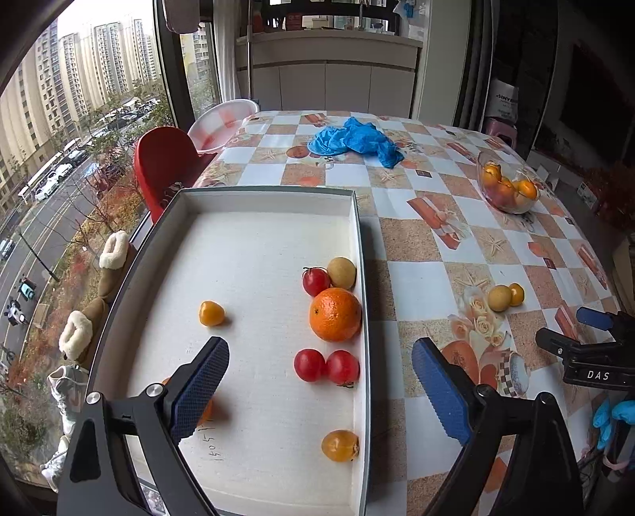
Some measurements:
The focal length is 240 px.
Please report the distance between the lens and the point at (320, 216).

27.1 cm

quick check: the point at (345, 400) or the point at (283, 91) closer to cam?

the point at (345, 400)

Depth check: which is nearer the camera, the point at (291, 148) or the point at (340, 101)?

the point at (291, 148)

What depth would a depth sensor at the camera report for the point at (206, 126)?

102.2 cm

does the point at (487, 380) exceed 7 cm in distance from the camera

yep

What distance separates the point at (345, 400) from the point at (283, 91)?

166.5 cm

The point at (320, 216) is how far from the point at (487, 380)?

23.9 cm

